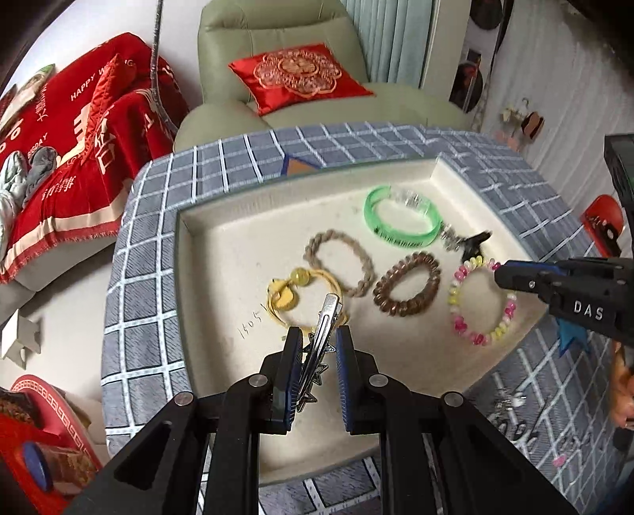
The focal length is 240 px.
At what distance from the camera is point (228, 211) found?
0.667 feet

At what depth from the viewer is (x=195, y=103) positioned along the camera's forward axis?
1.036 m

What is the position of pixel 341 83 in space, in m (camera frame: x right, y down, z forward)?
(0.075, -0.648, 0.661)

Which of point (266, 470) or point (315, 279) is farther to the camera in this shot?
point (315, 279)

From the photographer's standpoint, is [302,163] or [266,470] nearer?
[266,470]

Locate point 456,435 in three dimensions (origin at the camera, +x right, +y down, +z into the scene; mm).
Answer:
(36, 44, 47)

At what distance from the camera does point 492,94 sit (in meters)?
1.363

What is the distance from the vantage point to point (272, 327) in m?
0.161

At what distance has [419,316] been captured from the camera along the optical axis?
168 mm

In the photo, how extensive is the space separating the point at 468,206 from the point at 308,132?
24.5 centimetres

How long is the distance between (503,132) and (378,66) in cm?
150.3

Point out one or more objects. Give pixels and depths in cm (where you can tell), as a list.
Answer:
- brown coil hair tie [406,289]
- silver hair clip [323,333]: 12.1 cm
- dark clip [474,246]: 18.7 cm
- beige braided band [341,264]
- red cushion [297,75]: 61.7 cm
- cream tray [222,254]: 19.4 cm

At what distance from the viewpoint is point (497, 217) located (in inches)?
7.82

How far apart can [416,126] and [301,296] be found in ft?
1.266

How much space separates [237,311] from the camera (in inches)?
6.54

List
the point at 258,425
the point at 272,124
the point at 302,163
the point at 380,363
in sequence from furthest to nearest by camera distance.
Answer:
the point at 272,124, the point at 302,163, the point at 380,363, the point at 258,425

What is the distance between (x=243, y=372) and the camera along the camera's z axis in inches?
5.62

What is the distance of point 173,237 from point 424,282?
0.656 ft
